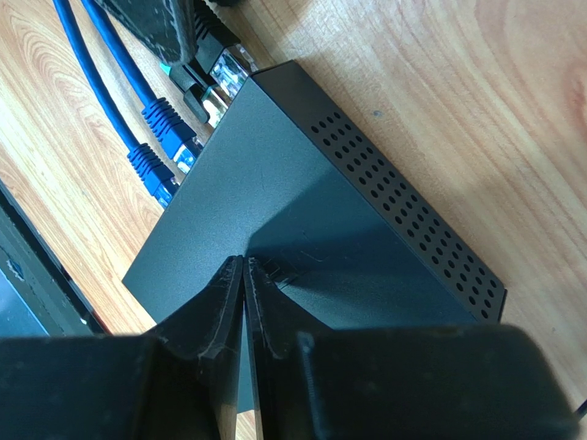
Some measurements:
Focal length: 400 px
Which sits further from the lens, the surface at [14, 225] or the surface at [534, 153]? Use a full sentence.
Of the surface at [534, 153] and the surface at [14, 225], the one sitting further away is the surface at [14, 225].

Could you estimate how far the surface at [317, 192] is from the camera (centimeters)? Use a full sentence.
The distance from the camera to the surface at [317, 192] comes out to 11.8 cm.

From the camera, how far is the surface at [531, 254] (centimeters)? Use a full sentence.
The camera sees the surface at [531, 254] at a depth of 12.2 cm.

